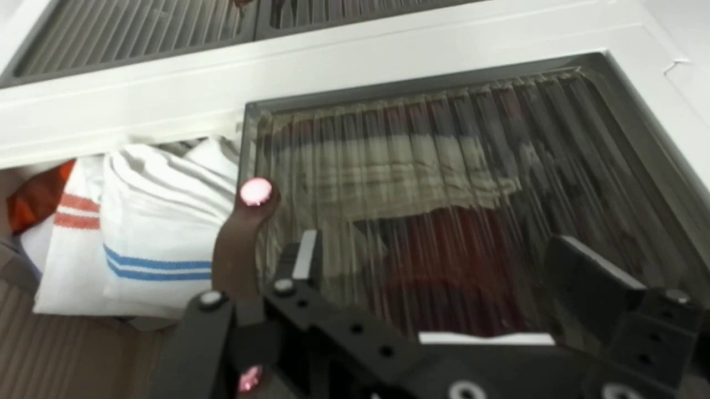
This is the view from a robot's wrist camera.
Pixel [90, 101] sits 27 cm from the camera.
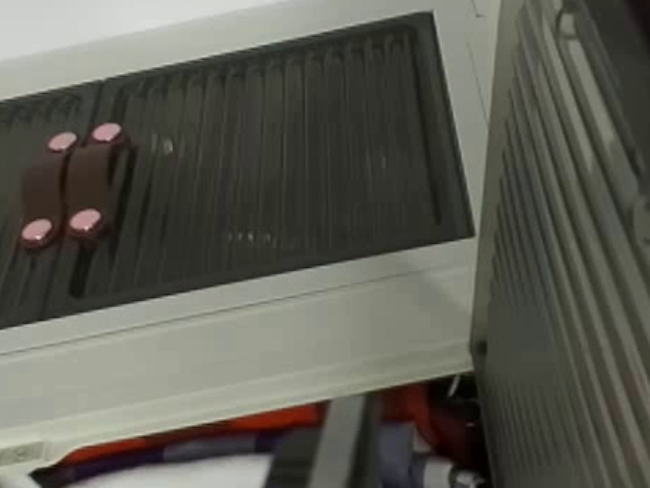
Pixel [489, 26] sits 58 cm from the camera.
